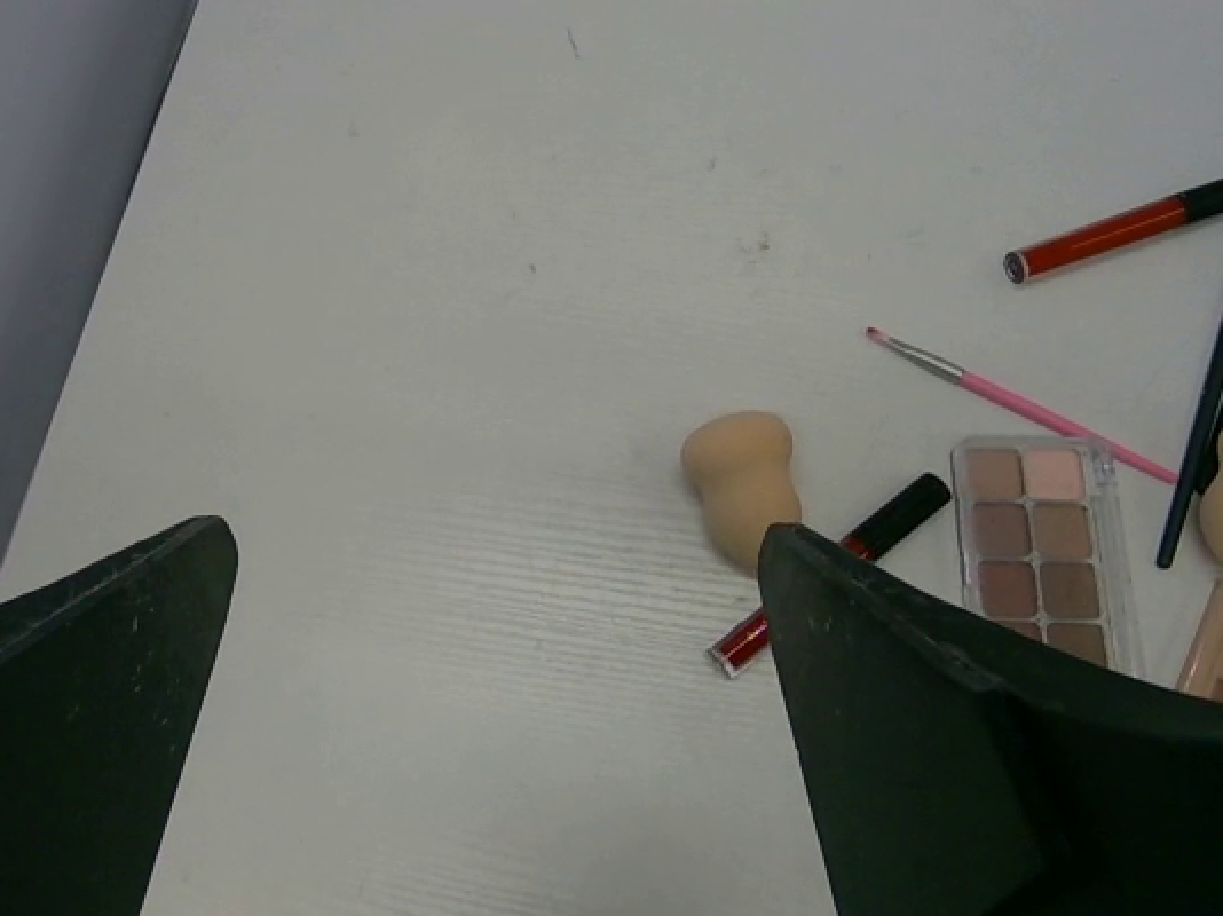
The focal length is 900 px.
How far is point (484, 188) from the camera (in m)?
0.392
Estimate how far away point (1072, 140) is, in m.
0.362
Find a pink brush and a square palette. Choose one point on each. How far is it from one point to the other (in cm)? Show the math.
Pink brush: pixel (937, 365), depth ≈ 33.9 cm
Square palette: pixel (1045, 569), depth ≈ 31.0 cm
Offset in the image plane ≈ 7.7 cm
Depth offset = 33.9 − 31.0 = 2.9 cm
Distance = √(offset in the image plane² + depth offset²) = √(7.7² + 2.9²) = 8.2 cm
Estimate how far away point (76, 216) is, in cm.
42.1
